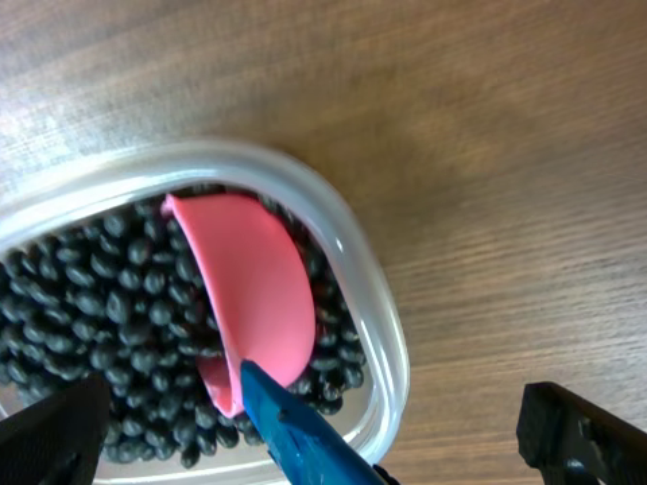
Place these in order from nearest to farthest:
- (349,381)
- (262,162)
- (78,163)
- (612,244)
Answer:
(262,162)
(349,381)
(612,244)
(78,163)

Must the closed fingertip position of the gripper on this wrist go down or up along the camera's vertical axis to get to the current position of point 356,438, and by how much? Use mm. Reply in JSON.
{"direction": "down", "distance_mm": 27}

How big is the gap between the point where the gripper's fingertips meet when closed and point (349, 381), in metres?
0.06

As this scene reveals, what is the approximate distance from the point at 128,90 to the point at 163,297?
8.9cm

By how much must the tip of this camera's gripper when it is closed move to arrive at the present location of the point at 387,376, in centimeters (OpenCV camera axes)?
(1.9, 0.3, 2.9)

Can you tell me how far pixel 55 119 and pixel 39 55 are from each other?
2.6 cm

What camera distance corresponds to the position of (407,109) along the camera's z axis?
16.6 cm

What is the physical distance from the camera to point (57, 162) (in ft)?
0.64

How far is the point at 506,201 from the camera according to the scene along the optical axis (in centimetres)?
17.2

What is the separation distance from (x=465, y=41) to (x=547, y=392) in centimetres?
12.2

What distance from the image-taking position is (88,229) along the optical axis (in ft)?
0.47

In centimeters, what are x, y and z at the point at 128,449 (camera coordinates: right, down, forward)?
(-7.2, 7.6, 16.0)

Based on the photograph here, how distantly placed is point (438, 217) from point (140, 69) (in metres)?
0.14

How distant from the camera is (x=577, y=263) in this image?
6.97 inches

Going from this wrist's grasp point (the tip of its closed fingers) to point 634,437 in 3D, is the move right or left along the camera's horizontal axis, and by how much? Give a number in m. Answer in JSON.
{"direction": "right", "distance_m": 0.050}

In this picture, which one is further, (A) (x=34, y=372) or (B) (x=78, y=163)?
(B) (x=78, y=163)

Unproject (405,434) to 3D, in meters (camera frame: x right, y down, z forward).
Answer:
(0.041, 0.096, 0.218)

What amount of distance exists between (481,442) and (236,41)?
0.21 metres

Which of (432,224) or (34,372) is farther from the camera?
(432,224)

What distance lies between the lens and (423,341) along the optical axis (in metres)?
0.20

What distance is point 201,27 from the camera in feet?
0.55

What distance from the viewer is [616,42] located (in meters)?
0.15

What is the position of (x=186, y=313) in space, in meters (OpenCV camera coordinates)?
(-0.048, 0.025, 0.153)

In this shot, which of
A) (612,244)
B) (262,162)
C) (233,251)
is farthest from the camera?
(612,244)

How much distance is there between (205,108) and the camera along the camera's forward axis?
177 millimetres

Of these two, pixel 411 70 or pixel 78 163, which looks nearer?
pixel 411 70

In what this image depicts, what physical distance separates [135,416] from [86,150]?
0.12m
